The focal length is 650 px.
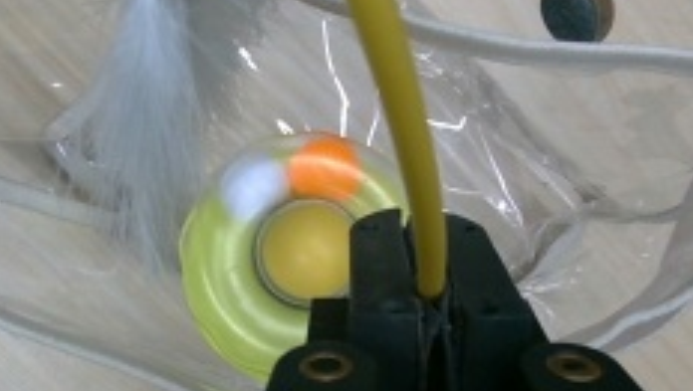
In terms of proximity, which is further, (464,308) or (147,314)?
(147,314)

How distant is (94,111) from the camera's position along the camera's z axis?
33.9 cm

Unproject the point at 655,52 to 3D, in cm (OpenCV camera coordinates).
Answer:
(8.5, -3.9, 17.8)

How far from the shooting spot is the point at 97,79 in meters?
0.341

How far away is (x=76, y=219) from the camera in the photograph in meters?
0.337

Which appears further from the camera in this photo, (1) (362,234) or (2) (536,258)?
(2) (536,258)

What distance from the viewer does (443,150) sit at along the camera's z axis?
0.378m

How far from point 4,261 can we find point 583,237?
32.5 centimetres

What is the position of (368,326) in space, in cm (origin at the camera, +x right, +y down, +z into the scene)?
(0.3, 1.7, 8.1)

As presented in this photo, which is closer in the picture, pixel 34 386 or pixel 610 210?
pixel 34 386

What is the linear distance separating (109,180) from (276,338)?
20.9cm

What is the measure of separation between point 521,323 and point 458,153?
0.306 metres

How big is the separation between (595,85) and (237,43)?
21.6 centimetres

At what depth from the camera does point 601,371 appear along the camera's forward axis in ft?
0.230

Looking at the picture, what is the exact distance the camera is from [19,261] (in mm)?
332

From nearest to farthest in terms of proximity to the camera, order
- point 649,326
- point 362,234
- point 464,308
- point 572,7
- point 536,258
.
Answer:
point 464,308
point 362,234
point 649,326
point 536,258
point 572,7

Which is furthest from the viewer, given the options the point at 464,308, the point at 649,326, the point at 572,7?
the point at 572,7

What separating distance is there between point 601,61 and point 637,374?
0.928ft

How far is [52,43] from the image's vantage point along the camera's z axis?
0.339 m

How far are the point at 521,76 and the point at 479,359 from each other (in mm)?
334

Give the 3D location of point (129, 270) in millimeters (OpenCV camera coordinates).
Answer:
(-114, 39, 342)

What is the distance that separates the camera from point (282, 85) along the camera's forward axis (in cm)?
36.1

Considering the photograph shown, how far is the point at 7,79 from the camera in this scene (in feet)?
1.096
